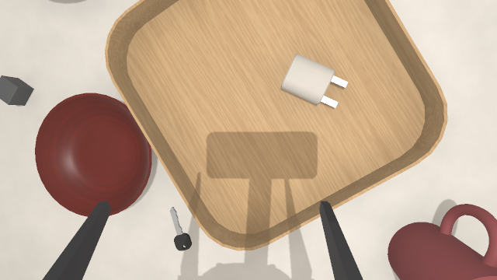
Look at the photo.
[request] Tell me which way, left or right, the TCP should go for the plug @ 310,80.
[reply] right
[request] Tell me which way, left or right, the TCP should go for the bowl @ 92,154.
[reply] left
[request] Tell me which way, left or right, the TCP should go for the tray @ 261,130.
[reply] right
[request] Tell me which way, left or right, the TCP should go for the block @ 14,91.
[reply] left
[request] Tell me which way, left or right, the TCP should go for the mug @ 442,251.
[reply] right
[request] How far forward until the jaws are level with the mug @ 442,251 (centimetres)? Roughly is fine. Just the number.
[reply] 9
